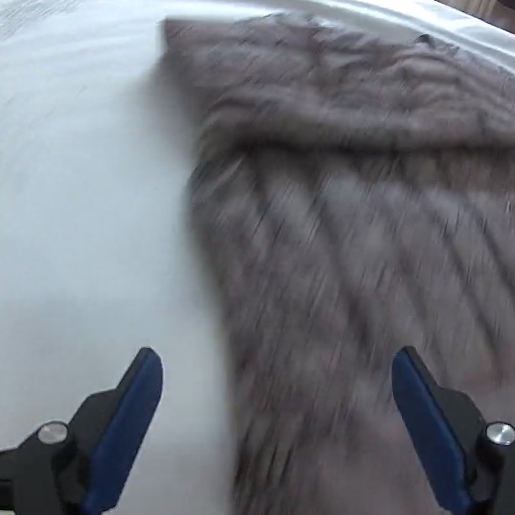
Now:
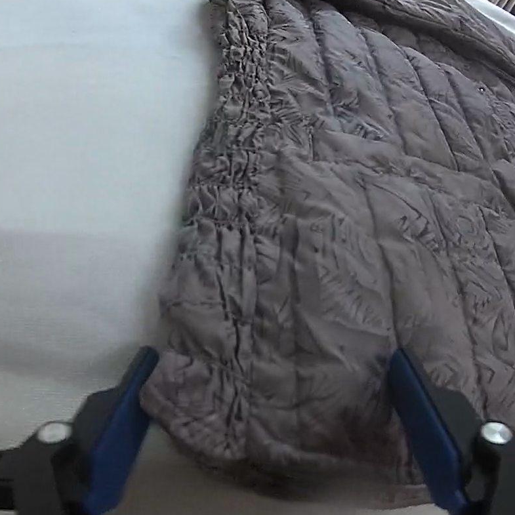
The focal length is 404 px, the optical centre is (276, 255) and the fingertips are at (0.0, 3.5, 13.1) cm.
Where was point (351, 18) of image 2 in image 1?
[361, 169]
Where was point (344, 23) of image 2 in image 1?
[355, 200]
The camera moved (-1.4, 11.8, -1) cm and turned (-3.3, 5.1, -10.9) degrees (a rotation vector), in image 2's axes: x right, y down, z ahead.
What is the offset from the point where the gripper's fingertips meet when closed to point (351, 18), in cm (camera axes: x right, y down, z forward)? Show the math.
Match in image 1: (361, 169)
Lens distortion: too large to triangulate
Estimated depth ≈ 25.8 cm
Right of the camera ≈ 5.5 cm
Down from the camera ≈ -17.5 cm
From the fingertips = (right, down, depth) − fingertips = (5.5, -17.5, 25.8) − (0.0, 3.5, 13.1) = (5.5, -21.0, 12.7) cm
Would the fingertips close on that exact spot? no
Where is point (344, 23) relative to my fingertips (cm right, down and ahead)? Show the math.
Match in image 1: (355, 200)
Lens distortion: too large to triangulate
Estimated depth ≈ 23.7 cm
Right of the camera ≈ 4.5 cm
Down from the camera ≈ -15.6 cm
From the fingertips = (right, down, depth) − fingertips = (4.5, -15.6, 23.7) − (0.0, 3.5, 13.1) = (4.5, -19.1, 10.6) cm
Would the fingertips close on that exact spot? no
